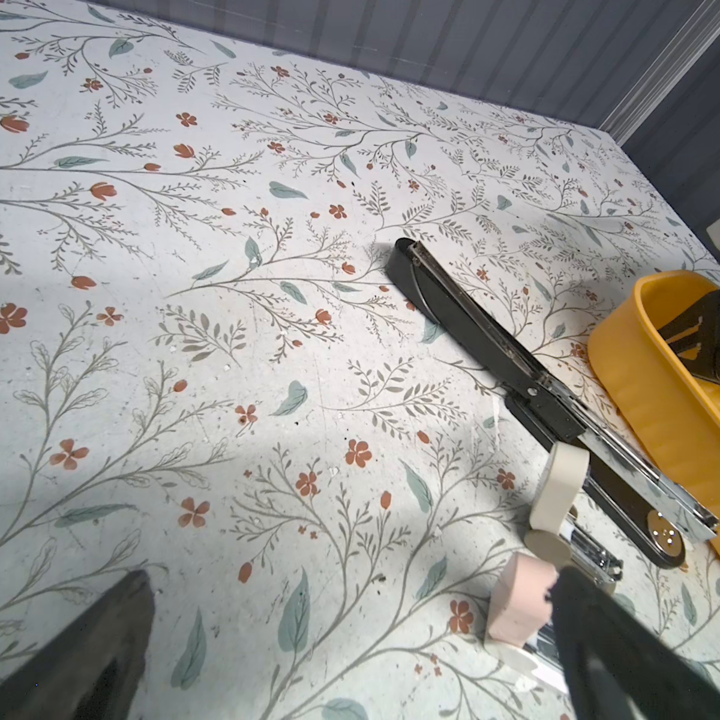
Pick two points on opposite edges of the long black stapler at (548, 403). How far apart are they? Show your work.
Actual size ≈ 27.6 cm
Opposite edges: (394, 250), (680, 535)
Size in the image = √((680 - 394)² + (535 - 250)²) = 404 px
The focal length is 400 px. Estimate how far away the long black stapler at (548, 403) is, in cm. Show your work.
Distance from the camera = focal length × actual size / size in the image = 400 × 27.6 / 404 = 27.3 cm
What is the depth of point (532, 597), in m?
0.16
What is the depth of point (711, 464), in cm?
28.4
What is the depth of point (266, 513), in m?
0.21
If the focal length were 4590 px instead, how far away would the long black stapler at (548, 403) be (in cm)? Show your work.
Distance from the camera = focal length × actual size / size in the image = 4590 × 27.6 / 404 = 313.6 cm
